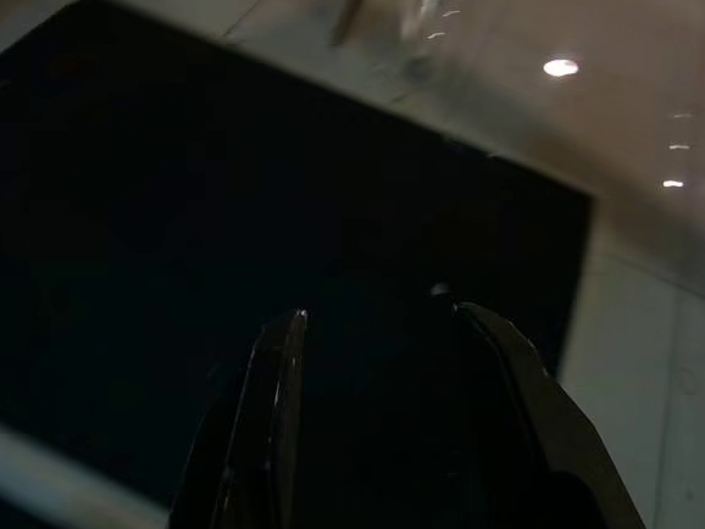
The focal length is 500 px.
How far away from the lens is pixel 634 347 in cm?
86.5

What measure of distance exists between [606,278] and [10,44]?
1.24 m

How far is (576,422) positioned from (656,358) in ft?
3.08

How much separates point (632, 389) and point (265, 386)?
2.979ft

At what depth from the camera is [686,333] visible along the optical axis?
2.946ft

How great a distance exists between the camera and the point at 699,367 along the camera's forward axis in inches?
34.41

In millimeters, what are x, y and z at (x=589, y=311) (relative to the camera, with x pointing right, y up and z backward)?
(414, -81, -879)

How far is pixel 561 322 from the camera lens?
857 mm

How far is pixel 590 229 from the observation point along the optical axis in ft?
3.18

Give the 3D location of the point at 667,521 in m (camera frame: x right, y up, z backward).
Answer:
(0.462, -0.376, -0.750)

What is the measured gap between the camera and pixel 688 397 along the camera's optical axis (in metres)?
0.85

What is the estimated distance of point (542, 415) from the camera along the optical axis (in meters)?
0.07

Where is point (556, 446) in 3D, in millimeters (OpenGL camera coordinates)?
(28, -25, -70)

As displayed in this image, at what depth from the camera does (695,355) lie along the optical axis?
883 mm

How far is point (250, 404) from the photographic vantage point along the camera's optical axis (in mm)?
77
